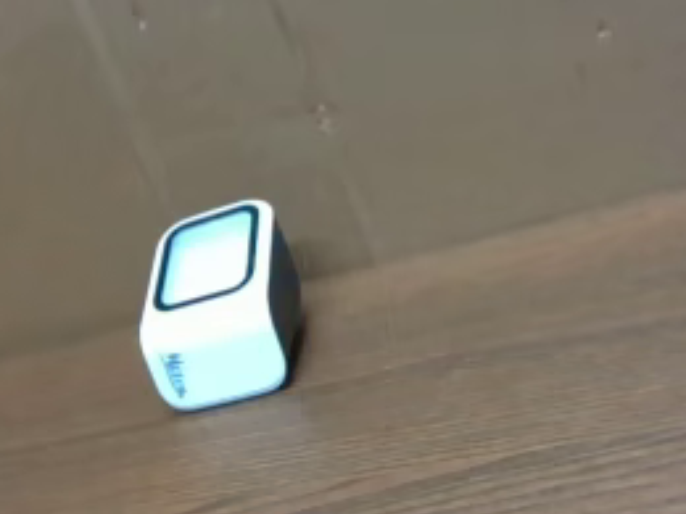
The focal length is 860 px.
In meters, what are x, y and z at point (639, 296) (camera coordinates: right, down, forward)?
(0.167, 0.023, 0.493)

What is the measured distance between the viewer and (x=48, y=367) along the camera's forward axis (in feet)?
2.328

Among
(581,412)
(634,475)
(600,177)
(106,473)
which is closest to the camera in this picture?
(634,475)

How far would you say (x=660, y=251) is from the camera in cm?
53.2

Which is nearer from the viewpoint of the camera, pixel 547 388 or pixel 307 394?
pixel 547 388

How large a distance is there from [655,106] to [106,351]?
0.451 meters

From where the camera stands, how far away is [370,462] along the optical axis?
0.436m

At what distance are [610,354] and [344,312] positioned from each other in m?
0.208

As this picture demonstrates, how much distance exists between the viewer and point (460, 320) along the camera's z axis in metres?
0.542

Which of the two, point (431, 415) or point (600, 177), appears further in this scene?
point (600, 177)

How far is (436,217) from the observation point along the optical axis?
0.644 metres

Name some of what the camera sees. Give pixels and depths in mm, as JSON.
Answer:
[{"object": "cardboard wall", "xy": [515, 6], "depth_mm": 568}]

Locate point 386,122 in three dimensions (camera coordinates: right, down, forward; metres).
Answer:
(0.030, -0.094, 0.619)

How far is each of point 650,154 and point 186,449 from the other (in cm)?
36.4

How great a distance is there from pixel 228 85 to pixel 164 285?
0.162m

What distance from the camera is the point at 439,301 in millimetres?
575

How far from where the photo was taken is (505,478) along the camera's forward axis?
39.2 cm

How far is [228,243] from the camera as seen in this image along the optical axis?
570 millimetres
